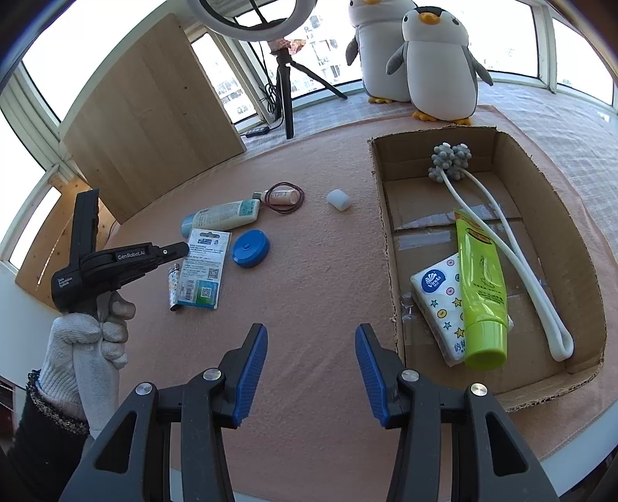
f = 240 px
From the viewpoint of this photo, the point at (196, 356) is 0.24 meters away.
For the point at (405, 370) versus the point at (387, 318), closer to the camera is the point at (405, 370).
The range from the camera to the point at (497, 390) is 0.12 meters.
